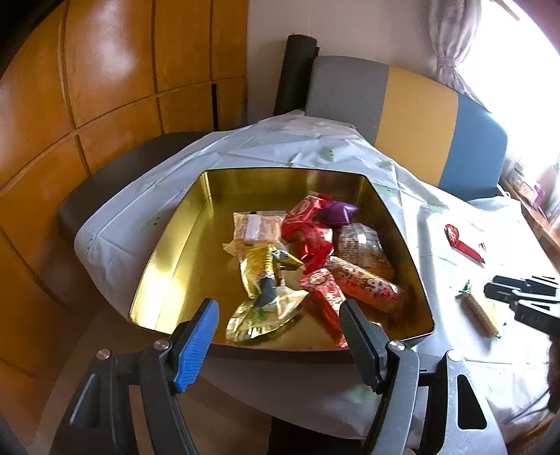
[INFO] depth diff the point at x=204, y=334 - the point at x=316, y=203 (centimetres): -21
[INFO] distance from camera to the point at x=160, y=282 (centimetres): 21
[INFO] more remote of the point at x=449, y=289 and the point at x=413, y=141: point at x=413, y=141
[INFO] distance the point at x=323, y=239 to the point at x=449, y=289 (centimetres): 20
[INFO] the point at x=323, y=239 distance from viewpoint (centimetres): 25
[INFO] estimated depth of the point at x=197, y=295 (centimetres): 23
